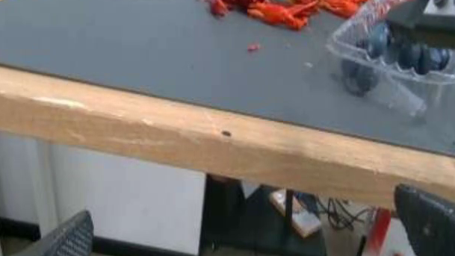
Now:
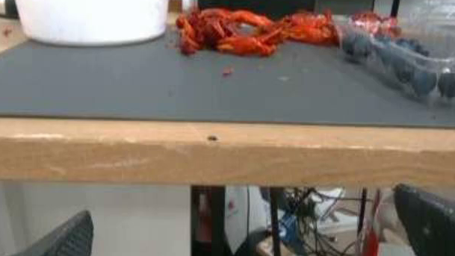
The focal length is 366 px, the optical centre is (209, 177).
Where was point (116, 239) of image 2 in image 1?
[134, 166]
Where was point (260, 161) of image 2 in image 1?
[270, 163]
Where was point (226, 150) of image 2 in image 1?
[238, 147]
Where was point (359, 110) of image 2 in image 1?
[378, 120]
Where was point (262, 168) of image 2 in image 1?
[271, 170]
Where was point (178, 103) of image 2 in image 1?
[198, 81]
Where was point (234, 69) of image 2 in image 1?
[261, 44]
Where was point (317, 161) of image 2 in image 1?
[326, 173]
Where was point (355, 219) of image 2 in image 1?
hidden
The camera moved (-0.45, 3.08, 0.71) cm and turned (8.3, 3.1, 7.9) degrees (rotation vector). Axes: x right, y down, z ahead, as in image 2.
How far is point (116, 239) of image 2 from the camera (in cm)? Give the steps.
In image 1: (134, 166)
Lens distortion: small, but non-square pixels can throw off triangulation
Estimated depth: about 102.9 cm
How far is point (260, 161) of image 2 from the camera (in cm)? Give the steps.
In image 1: (270, 163)
Lens distortion: small
Without the rotation = (270, 163) rotated by (-8.3, -3.1, -7.9) degrees = (251, 209)
Parallax in y = 209 - 161 = 48 px
Pixels from centre = 209 - 177 = 32 px
Depth = (focal length * move down - pixels from centre * move ahead) / parallax = (366 * 3.08 - 32 * 0.71) / 48 = (1127.28 - 22.72) / 48 = 1104.56 / 48 = 23.0 cm
